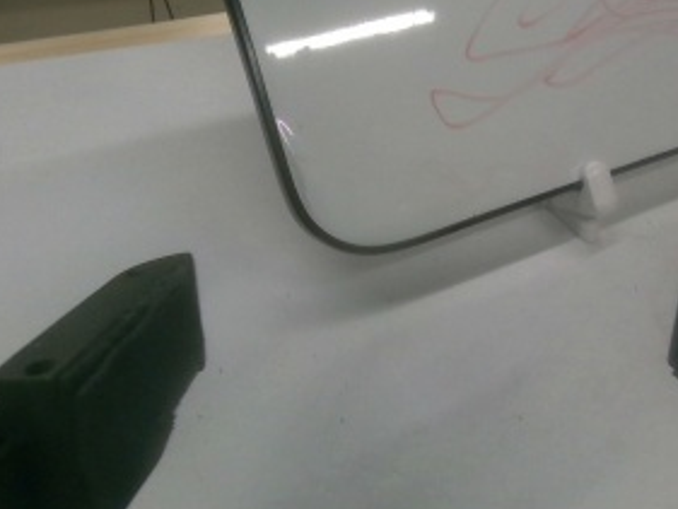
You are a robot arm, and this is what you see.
**Question:** How far is the point at [454, 360] from me, looking through this camera in inches?
**Answer:** 7 inches

**Question:** How far is the point at [454, 360] away from the scribble @ [647, 10] in inches?
**Answer:** 7 inches

**Question:** Depth to the point at [476, 285], please. Measure in inches.
**Answer:** 8 inches

